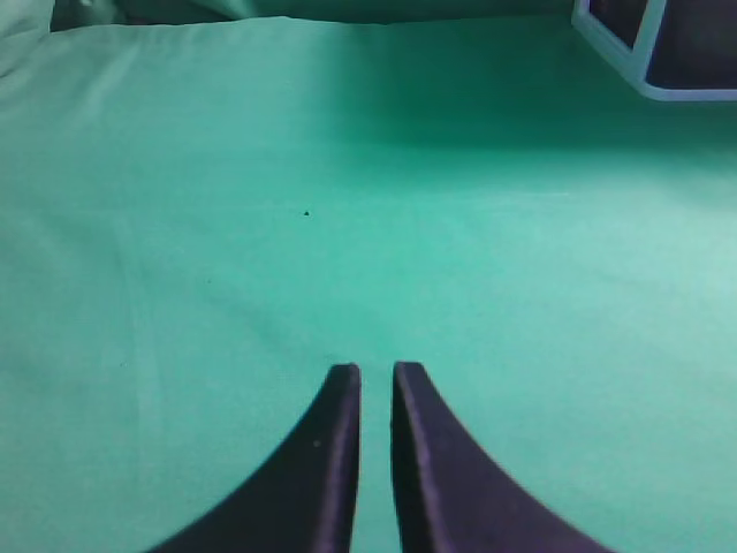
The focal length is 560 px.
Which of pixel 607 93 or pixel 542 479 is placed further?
pixel 607 93

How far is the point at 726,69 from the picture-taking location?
51.1 cm

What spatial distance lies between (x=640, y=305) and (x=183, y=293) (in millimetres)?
255

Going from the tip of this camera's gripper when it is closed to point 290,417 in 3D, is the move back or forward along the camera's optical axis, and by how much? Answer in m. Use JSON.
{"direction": "forward", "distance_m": 0.139}

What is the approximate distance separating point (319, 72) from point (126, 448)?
1.384ft

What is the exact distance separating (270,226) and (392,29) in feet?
1.288

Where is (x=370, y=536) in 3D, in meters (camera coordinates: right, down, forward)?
(0.001, 0.107, 0.219)

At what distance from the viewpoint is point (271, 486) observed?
7.4 centimetres

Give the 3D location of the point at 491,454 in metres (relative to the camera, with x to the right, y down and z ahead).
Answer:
(0.053, 0.085, 0.245)

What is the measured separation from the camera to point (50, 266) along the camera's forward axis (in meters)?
0.340

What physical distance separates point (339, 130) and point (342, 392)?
39.5cm

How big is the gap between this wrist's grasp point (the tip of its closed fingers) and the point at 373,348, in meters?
0.171

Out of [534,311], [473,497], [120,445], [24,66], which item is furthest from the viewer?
[24,66]

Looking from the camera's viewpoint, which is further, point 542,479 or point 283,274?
point 283,274

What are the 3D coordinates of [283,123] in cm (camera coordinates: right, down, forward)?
(-7.2, -11.4, 48.3)

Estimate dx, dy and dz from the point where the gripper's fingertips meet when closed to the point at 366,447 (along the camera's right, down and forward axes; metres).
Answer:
(-0.003, 0.051, 0.127)

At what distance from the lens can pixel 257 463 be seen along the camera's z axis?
242 millimetres

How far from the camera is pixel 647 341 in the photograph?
295 millimetres

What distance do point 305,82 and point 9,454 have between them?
15.99 inches

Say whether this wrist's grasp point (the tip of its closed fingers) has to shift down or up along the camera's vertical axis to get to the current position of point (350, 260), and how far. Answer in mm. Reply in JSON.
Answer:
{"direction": "up", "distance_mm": 30}

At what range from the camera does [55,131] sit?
18.43 inches

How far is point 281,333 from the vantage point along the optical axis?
298mm

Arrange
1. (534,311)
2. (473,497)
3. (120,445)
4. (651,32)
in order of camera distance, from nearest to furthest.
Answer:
(473,497) < (120,445) < (534,311) < (651,32)

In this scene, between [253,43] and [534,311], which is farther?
[253,43]

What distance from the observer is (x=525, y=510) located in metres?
0.069

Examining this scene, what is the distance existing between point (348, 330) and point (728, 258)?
0.776ft

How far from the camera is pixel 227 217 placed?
0.379 m
